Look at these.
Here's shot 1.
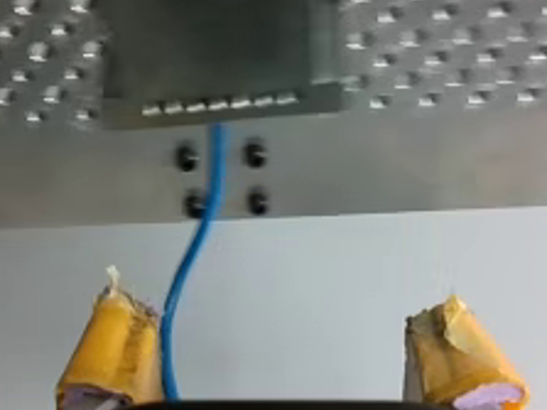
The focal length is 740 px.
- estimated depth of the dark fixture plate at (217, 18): 27 centimetres
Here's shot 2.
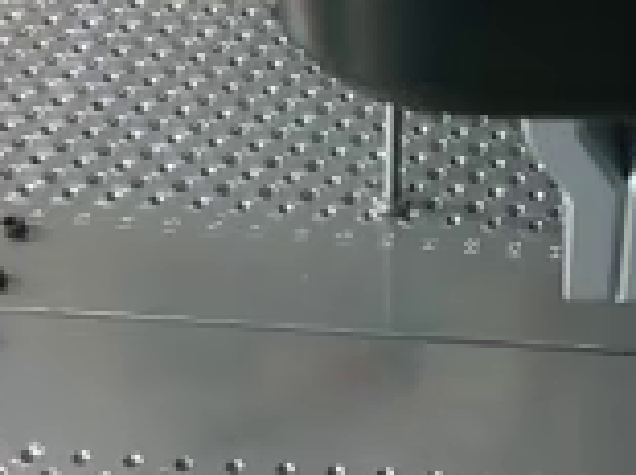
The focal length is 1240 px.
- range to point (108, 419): 53 centimetres
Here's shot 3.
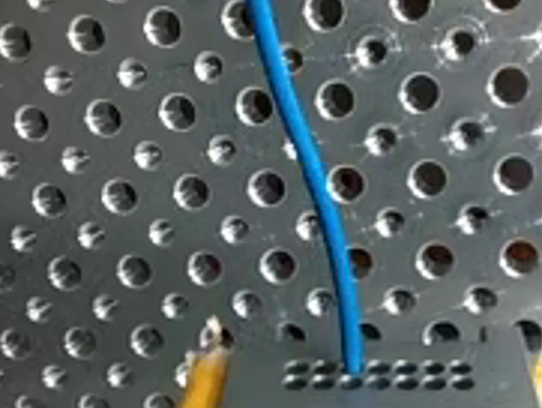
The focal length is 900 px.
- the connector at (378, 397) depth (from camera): 11 centimetres
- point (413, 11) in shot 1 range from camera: 27 centimetres
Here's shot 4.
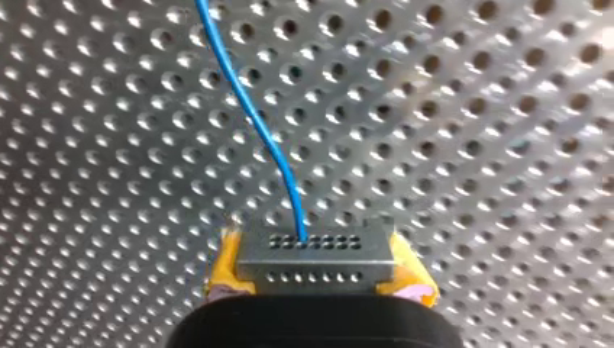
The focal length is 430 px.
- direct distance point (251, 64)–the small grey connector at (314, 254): 12 centimetres
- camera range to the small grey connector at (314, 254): 11 centimetres
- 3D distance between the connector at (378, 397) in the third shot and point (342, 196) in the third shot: 11 centimetres
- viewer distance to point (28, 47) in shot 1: 28 centimetres
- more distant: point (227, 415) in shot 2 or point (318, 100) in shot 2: point (318, 100) in shot 2
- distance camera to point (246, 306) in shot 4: 8 centimetres
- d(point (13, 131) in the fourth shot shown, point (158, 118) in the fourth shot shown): 9 centimetres
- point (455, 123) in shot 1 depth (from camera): 31 centimetres
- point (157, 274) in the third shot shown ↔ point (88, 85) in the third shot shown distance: 5 centimetres
